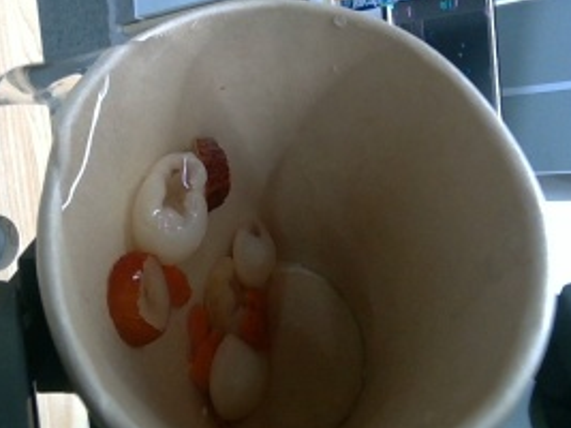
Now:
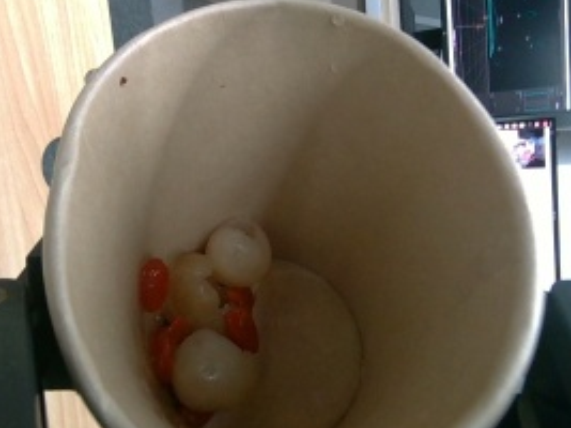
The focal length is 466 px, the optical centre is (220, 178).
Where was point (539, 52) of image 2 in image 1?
hidden
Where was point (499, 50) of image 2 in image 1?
hidden
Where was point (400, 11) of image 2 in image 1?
hidden
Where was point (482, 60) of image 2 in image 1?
hidden
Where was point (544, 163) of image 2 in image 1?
hidden
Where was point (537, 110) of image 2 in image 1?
hidden
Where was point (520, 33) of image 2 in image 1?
hidden
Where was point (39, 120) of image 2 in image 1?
out of view
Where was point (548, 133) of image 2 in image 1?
hidden
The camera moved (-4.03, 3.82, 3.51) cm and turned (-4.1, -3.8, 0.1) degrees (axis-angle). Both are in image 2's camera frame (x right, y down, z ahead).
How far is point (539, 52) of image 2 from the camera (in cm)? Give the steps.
Match in image 1: hidden, so can't triangulate
Depth by eye ≈ 146.5 cm
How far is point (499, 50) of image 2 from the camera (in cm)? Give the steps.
Match in image 1: hidden, so can't triangulate
Depth by eye ≈ 151.6 cm
